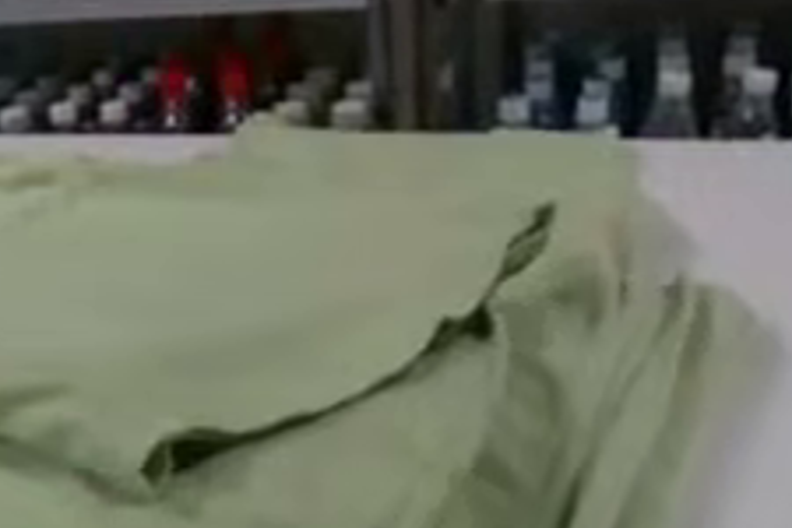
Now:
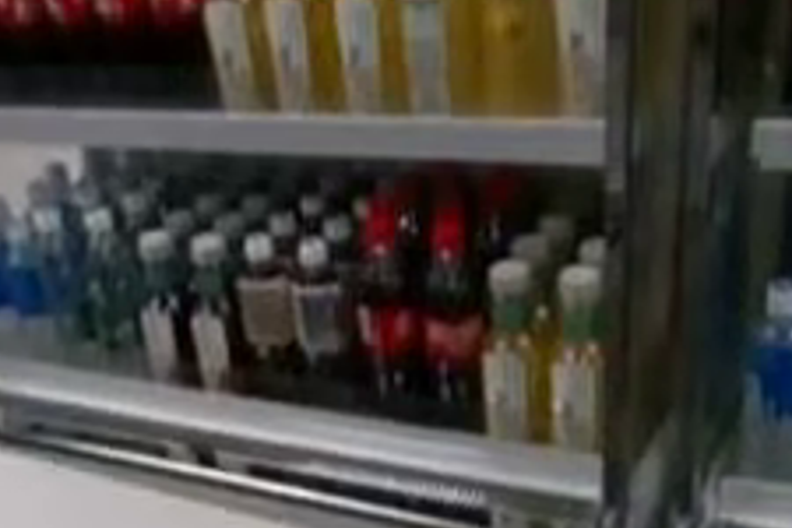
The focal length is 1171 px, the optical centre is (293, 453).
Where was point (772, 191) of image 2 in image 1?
[494, 27]
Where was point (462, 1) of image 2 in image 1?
out of view
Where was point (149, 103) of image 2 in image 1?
out of view
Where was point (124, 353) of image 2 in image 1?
out of view
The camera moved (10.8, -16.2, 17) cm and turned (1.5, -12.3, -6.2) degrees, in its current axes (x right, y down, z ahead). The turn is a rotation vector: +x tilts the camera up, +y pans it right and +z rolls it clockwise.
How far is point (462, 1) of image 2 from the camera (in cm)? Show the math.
Match in image 1: out of view, so can't triangulate
Depth by eye ≈ 102.6 cm
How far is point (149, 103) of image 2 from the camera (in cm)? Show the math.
Match in image 1: out of view, so can't triangulate
Depth by eye ≈ 123.8 cm
